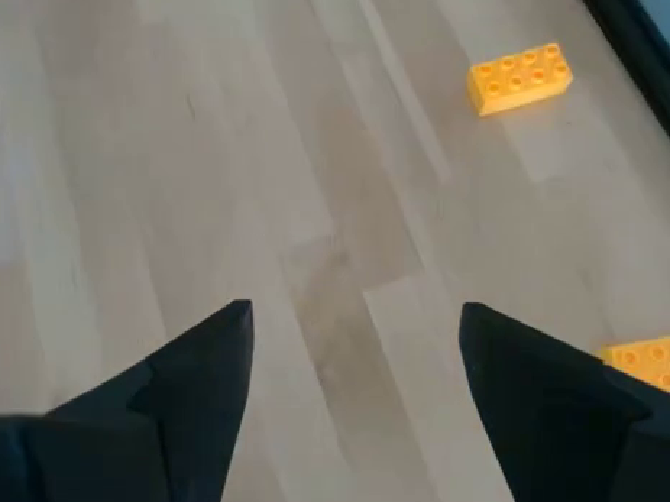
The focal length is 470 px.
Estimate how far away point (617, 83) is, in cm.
34.4
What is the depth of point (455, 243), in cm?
32.9
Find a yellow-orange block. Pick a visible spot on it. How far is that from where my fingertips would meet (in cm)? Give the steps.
Where the fingertips would meet: at (353, 329), depth ≈ 10.9 cm
Yellow-orange block: at (521, 78), depth ≈ 33.2 cm
Ahead = object depth − fingertip depth = 33.2 − 10.9 = 22.3 cm
Right of the fingertips ≈ 14.2 cm
Down from the fingertips ≈ -14.1 cm
Total distance = √(ahead² + right² + down²) = √(22.3² + 14.2² + (-14.1)²) = 30.0 cm
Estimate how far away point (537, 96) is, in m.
0.339
